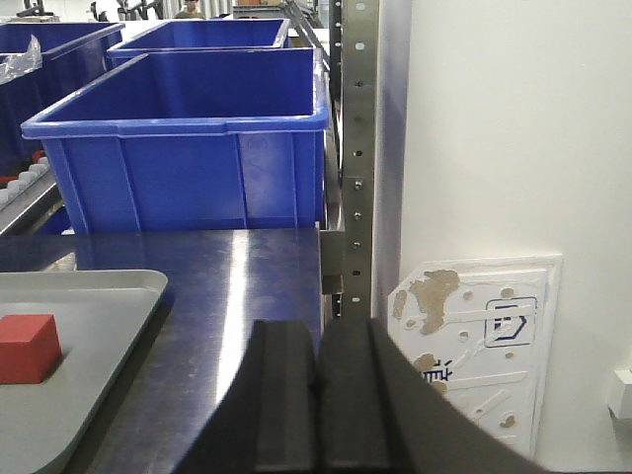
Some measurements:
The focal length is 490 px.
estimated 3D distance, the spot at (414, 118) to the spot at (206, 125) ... 373 millimetres
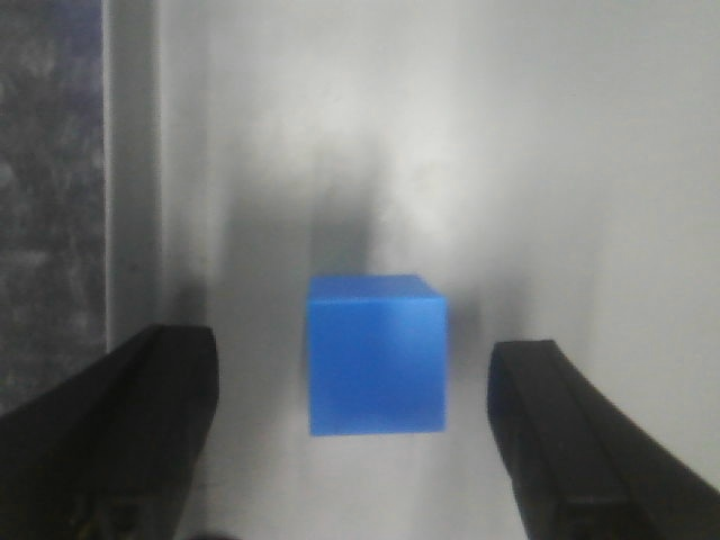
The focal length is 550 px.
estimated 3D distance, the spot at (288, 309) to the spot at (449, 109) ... 77 millimetres
